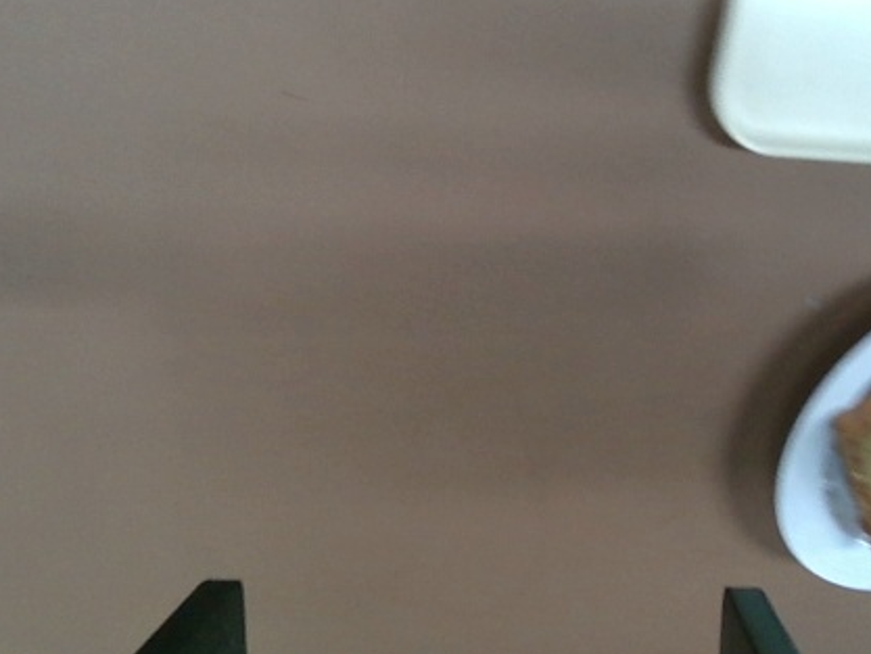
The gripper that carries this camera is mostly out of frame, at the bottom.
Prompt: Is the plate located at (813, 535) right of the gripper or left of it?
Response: right

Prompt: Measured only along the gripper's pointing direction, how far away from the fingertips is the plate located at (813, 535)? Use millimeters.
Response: 308

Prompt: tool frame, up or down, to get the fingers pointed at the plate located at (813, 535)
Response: down

